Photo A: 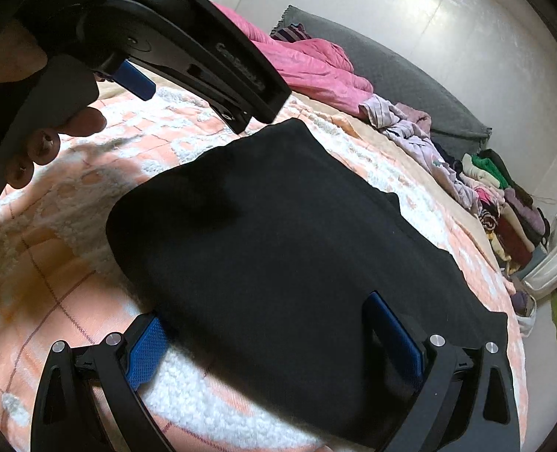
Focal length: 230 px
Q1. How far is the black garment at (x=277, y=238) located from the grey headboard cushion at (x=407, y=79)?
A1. about 2034 mm

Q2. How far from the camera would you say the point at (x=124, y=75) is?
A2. about 114 mm

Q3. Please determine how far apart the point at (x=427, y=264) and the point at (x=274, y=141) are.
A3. about 189 mm

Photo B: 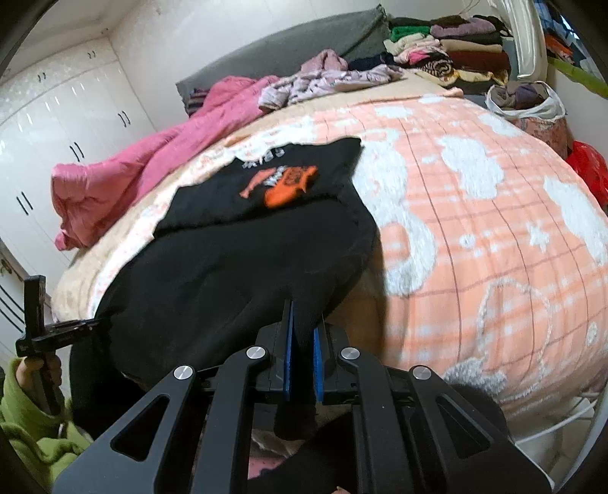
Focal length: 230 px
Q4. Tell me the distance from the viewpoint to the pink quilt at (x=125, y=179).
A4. about 790 mm

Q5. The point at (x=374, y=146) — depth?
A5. about 354 mm

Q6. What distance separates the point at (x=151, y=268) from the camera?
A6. about 296 mm

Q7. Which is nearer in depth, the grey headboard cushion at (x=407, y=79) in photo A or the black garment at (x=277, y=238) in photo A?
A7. the black garment

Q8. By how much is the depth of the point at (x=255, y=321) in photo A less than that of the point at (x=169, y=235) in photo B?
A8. 272 mm

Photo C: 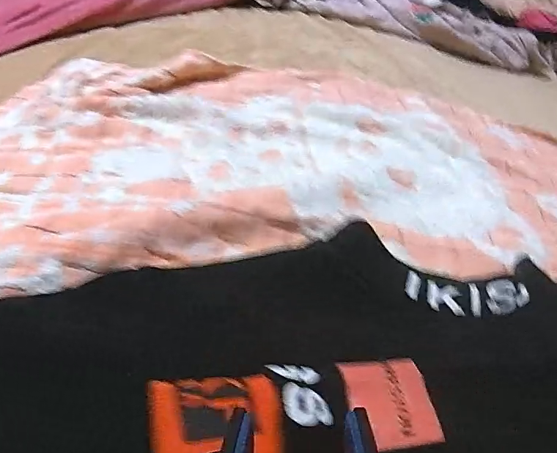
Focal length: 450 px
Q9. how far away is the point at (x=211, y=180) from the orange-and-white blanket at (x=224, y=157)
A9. about 33 mm

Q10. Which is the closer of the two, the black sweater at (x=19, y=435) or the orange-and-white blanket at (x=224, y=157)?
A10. the black sweater

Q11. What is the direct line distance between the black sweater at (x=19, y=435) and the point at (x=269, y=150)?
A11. about 272 mm

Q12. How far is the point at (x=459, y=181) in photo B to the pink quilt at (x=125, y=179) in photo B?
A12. about 1152 mm

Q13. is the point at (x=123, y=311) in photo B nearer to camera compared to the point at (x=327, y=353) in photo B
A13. no

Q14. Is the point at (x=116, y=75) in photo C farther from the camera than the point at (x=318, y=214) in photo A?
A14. yes

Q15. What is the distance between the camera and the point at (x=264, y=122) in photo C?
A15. about 388 mm

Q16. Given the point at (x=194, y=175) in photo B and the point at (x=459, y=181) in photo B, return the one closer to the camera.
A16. the point at (x=459, y=181) in photo B

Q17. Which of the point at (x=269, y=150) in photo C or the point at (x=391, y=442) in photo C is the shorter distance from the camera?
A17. the point at (x=391, y=442) in photo C

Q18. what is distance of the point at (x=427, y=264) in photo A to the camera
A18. about 190 mm

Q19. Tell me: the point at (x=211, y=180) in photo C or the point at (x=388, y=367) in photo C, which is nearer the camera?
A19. the point at (x=388, y=367) in photo C

